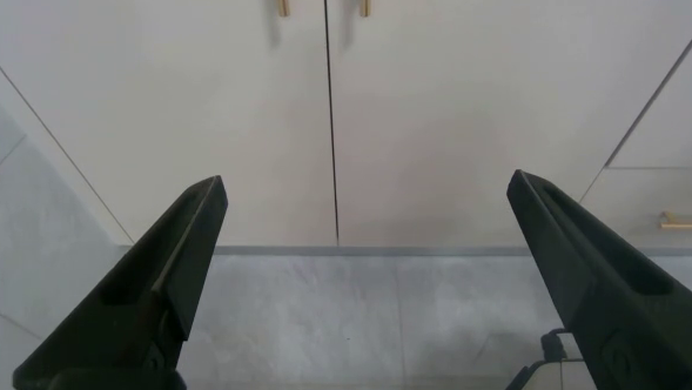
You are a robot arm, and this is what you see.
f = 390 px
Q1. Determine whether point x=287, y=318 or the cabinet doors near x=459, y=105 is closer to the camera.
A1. the cabinet doors near x=459, y=105

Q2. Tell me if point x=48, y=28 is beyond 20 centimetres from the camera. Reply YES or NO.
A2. YES

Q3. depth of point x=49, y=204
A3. approximately 56.3 centimetres

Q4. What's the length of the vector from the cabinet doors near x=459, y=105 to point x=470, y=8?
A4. approximately 11.3 centimetres

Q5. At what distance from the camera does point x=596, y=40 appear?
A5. approximately 39.8 centimetres

